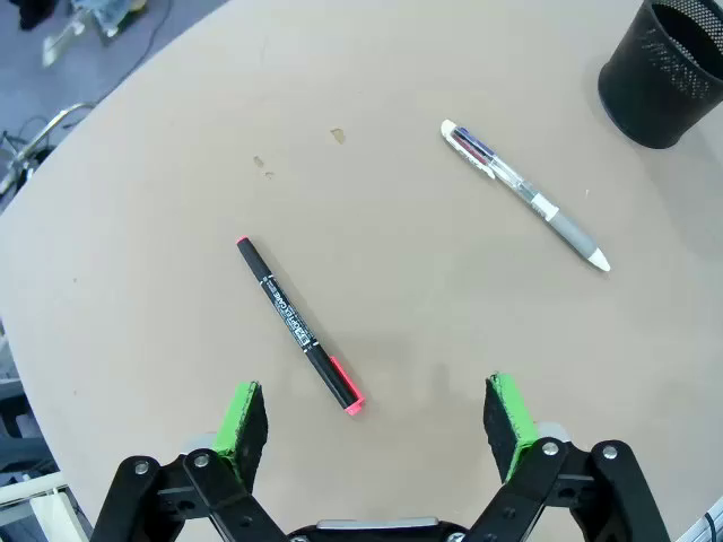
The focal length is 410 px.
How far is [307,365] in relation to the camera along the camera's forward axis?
0.25 m

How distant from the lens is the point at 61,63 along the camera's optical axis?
51.27 inches

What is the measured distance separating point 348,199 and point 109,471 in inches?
11.39

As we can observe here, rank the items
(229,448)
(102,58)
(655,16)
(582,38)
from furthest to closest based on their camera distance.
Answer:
(102,58) > (582,38) > (655,16) > (229,448)

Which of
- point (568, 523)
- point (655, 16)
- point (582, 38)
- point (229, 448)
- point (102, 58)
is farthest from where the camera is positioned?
point (102, 58)

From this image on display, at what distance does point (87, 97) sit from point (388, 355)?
1.64 m

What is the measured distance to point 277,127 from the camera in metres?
0.28

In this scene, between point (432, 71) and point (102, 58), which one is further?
point (102, 58)

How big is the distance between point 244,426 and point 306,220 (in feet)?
0.56

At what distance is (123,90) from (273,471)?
345 millimetres

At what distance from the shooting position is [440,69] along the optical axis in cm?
26.3

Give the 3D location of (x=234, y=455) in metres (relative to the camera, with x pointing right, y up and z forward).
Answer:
(-0.034, -0.048, 0.099)

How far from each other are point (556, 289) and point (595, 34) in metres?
0.21

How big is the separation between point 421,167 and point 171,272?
0.622 feet

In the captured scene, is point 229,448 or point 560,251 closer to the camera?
point 229,448

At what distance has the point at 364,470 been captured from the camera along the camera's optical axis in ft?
0.78

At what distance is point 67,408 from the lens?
0.28m

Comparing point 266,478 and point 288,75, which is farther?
point 288,75

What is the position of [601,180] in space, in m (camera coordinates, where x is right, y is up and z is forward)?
(0.161, 0.065, 0.237)

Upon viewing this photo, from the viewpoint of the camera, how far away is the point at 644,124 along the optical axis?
0.22 meters

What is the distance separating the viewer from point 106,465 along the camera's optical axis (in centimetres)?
26.5

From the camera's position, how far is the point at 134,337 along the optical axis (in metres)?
0.27

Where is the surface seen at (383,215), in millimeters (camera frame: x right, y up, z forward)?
(14, 39, 256)
